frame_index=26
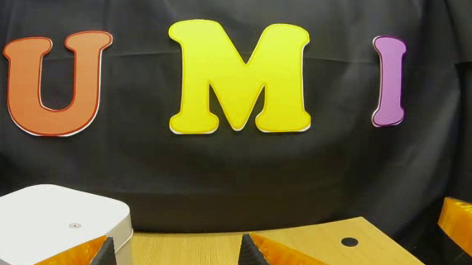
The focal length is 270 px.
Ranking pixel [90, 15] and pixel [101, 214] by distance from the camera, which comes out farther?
Pixel [90, 15].
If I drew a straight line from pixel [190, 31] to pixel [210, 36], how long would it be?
4.7 centimetres.
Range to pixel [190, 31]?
58.1 centimetres.
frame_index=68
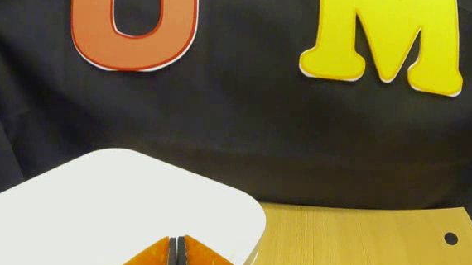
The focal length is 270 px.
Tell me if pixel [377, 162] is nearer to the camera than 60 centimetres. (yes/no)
Yes.
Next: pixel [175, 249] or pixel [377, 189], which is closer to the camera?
Pixel [175, 249].
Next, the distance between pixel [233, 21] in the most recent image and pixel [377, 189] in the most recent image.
49.0 centimetres.
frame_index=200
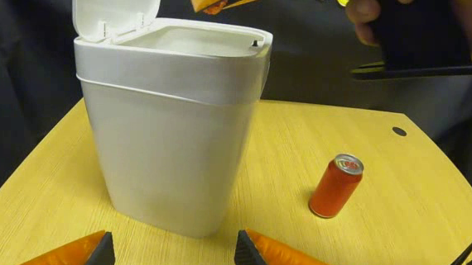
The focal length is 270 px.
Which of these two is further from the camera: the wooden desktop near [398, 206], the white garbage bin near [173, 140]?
The wooden desktop.
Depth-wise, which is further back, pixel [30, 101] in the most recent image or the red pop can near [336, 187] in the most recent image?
Pixel [30, 101] in the most recent image.
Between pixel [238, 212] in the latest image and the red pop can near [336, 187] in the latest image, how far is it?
15.9 centimetres.
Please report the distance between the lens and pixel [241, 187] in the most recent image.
46.0 centimetres.
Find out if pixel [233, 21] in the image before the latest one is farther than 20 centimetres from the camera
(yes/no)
Yes.
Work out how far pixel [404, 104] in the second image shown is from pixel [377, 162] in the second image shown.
14.4 centimetres.
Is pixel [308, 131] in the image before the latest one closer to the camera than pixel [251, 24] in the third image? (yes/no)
Yes.
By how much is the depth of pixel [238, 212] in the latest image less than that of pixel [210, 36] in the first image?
18.4 centimetres.
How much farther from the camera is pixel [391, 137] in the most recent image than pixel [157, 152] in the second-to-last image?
18.4 centimetres.
